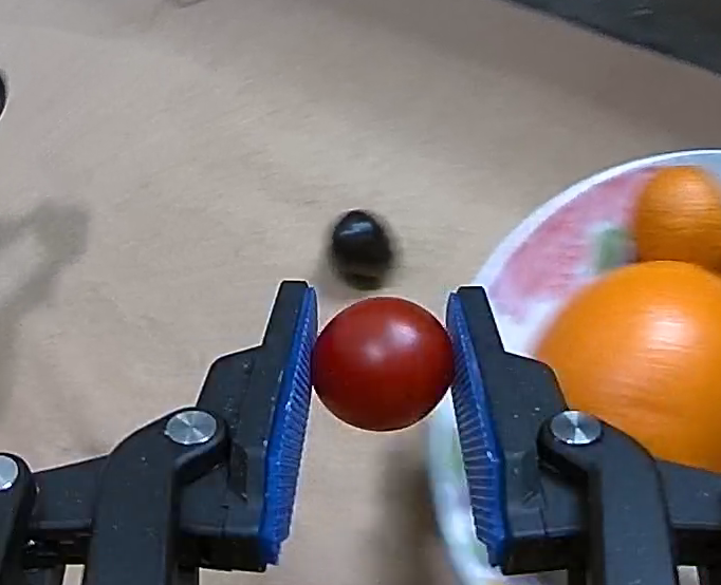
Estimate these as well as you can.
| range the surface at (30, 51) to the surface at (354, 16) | 18.3 centimeters. |
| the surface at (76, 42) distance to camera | 30.6 centimeters. |
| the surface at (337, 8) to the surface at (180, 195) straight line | 12.5 centimeters. |
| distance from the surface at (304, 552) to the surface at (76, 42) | 27.7 centimeters. |
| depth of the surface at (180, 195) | 24.8 centimeters. |
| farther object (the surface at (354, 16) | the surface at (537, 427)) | The surface at (354, 16). |
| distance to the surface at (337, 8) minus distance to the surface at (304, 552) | 11.5 centimeters. |
